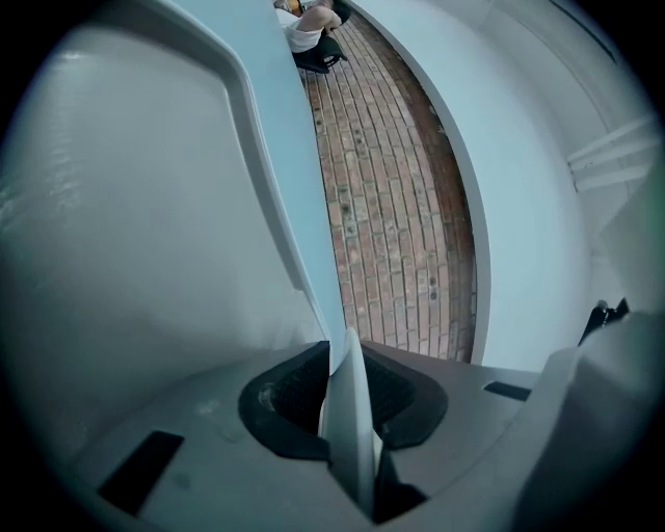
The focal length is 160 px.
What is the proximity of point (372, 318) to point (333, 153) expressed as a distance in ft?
2.66

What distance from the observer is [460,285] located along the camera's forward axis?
2.135ft

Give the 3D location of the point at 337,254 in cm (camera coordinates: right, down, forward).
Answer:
(1.1, -4.9, 69.2)

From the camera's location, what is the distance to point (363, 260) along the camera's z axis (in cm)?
68.6

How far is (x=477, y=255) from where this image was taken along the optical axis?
22.71 inches

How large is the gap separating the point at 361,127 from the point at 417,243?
649 millimetres

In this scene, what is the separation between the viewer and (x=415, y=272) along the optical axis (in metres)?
0.67

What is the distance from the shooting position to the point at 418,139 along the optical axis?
0.62 m

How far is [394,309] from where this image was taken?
27.17 inches

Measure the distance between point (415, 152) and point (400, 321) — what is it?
2.736 ft

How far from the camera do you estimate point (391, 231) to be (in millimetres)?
667

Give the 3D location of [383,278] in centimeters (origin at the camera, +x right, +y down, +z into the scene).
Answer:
(22.1, 6.3, 68.5)

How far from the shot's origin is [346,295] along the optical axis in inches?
27.65

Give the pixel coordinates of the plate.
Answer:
[135, 207]

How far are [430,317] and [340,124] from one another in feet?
3.53
